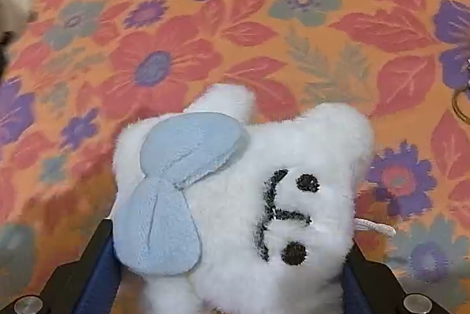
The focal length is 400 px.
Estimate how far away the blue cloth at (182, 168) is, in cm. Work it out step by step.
Real size ≈ 4.8 cm
Endpoints: (142, 274), (205, 112)
Size in the image = √((205 − 142)² + (274 − 112)²) = 174 px
Depth = focal length × real size / size in the image = 400 × 4.8 / 174 = 11.0 cm
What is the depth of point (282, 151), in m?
0.103
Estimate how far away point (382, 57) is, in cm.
22.2
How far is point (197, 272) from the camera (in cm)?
9.6
